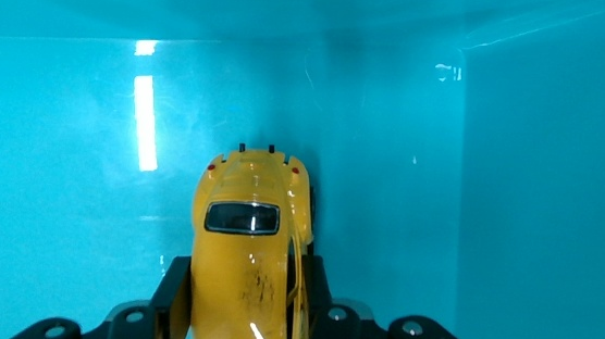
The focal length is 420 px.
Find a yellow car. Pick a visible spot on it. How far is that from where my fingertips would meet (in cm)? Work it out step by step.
Where the fingertips would meet: at (246, 279), depth ~ 16.4 cm
Yellow car: at (251, 206), depth ~ 14.4 cm
Forward = object depth - fingertip depth = 14.4 - 16.4 = -2.0 cm
Right of the fingertips ~ 0.3 cm
Down from the fingertips ~ -3.3 cm
Distance = sqrt(forward**2 + right**2 + down**2) = sqrt((-2.0)**2 + 0.3**2 + (-3.3)**2) = 3.9 cm
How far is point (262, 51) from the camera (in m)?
0.200
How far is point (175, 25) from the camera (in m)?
0.169
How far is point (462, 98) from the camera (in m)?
0.209
